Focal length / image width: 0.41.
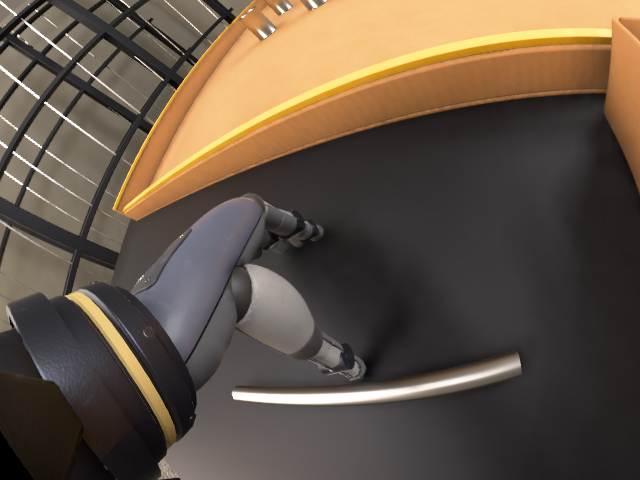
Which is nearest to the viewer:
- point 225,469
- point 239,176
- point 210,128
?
point 225,469

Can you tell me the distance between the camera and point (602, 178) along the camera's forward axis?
0.338 ft

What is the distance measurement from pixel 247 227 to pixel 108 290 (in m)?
0.066

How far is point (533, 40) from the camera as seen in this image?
0.349 ft

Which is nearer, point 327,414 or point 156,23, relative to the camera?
point 327,414

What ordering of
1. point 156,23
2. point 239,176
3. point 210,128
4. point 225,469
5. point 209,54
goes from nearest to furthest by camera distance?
1. point 225,469
2. point 239,176
3. point 210,128
4. point 209,54
5. point 156,23

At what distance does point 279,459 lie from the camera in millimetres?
165

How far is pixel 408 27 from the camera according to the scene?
270 millimetres

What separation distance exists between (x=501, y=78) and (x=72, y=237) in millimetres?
1280

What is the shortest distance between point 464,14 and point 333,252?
35.6 cm

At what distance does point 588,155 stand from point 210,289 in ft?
0.800

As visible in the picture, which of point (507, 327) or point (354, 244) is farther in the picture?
point (354, 244)

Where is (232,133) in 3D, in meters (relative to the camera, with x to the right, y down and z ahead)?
(-0.105, -0.128, 0.289)

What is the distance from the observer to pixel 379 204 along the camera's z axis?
0.674 ft

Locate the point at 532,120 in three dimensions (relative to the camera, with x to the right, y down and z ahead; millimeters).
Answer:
(169, -95, 147)

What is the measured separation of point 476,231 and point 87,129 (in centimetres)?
234.0

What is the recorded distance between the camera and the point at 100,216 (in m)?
1.456

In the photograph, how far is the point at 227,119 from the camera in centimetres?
47.6

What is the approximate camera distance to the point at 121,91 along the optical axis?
151.3 centimetres

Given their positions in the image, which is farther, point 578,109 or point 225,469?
point 225,469

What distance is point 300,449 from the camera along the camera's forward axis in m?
0.161

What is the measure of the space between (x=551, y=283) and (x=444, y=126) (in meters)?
0.150

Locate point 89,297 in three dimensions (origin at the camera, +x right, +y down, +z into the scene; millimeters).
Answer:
(-65, 16, 54)
